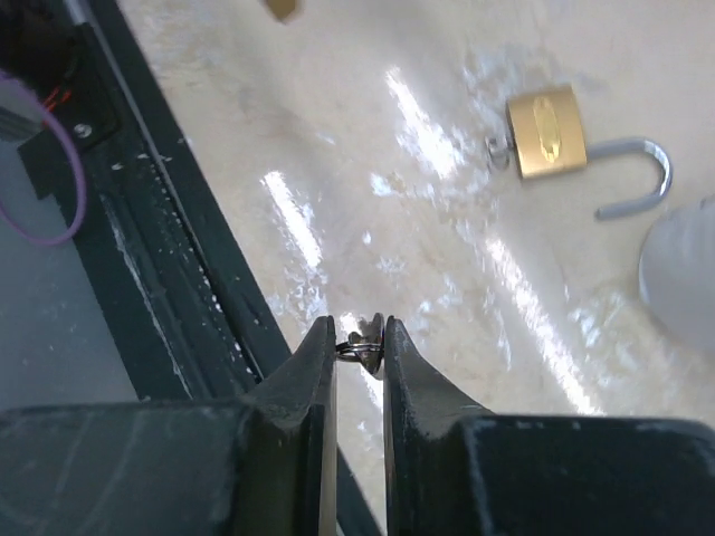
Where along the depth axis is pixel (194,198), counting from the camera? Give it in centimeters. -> about 41.8 cm
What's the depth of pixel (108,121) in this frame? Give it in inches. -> about 17.1 in
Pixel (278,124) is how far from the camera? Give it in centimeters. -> about 40.6 cm
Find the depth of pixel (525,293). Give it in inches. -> about 13.9 in
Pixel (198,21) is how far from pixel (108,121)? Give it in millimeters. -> about 133 mm
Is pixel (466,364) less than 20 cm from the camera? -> no
